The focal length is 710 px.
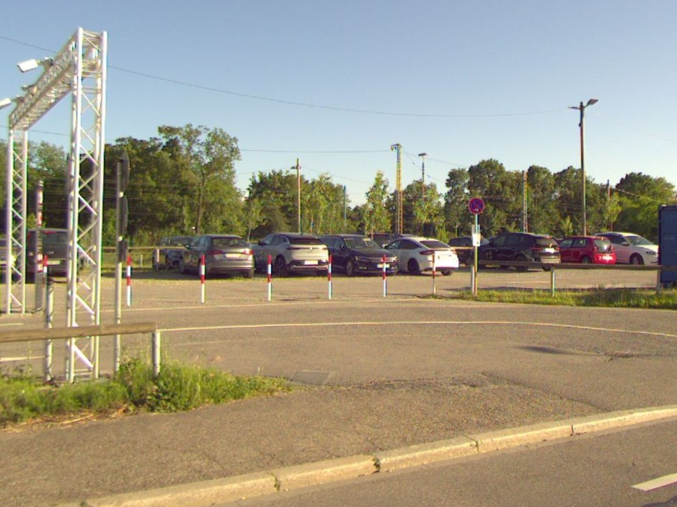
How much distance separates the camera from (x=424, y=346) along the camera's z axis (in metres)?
10.1

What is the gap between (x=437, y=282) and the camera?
812 inches

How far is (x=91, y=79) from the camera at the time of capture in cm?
768

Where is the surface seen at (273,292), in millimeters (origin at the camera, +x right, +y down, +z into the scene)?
(-1534, 880, 17205)

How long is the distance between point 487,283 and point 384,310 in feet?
25.6

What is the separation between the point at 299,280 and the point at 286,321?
874 centimetres

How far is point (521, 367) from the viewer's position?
8.67 metres

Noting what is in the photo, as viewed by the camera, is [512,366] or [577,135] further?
[577,135]

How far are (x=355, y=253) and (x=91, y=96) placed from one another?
59.3 feet

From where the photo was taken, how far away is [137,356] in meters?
8.00

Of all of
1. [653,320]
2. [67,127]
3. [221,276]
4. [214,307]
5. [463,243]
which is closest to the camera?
[67,127]

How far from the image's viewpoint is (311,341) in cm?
1026

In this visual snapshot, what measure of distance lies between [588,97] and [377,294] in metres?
24.5

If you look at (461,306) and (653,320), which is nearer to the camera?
(653,320)

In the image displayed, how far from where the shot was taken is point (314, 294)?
1678 cm

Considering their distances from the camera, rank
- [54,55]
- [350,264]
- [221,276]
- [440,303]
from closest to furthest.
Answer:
[54,55] < [440,303] < [221,276] < [350,264]

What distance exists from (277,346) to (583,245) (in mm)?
25368

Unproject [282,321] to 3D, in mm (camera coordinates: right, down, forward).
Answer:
(-928, 1087, 12025)

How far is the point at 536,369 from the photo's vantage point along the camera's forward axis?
8622 millimetres

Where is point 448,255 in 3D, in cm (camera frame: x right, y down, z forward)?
(424, 6, 2698)

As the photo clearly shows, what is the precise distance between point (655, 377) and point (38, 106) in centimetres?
944

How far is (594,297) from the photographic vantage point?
16846mm
